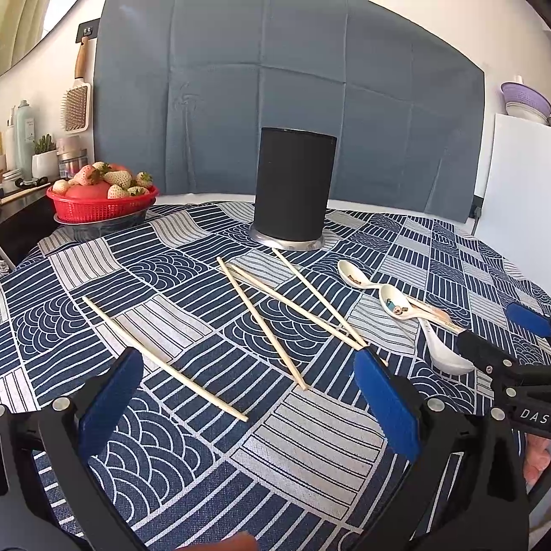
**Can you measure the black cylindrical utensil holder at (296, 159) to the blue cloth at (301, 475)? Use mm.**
319 mm

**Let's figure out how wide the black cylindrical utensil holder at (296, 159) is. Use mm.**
100 mm

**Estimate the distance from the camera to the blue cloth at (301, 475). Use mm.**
109 mm

